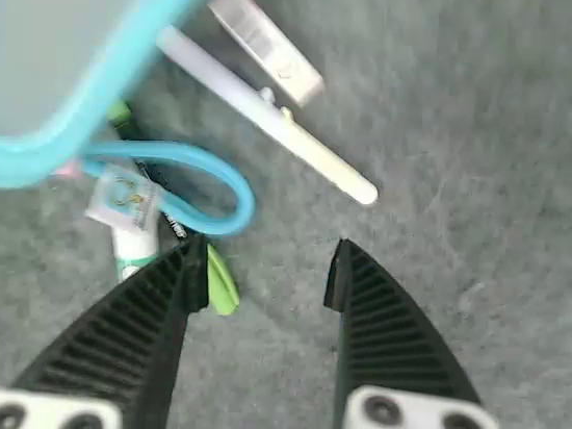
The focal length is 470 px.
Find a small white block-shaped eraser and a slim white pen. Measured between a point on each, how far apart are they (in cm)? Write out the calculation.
Small white block-shaped eraser: pixel (265, 42), depth ≈ 22.4 cm
Slim white pen: pixel (271, 122), depth ≈ 23.0 cm
Offset in the image plane ≈ 3.8 cm
Depth offset = 23.0 − 22.4 = 0.6 cm
Straight-line distance = √(offset in the image plane² + depth offset²) = √(3.8² + 0.6²) = 3.8 cm
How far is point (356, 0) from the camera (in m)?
0.226
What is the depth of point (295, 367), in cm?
26.5
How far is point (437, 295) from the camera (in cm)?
25.9
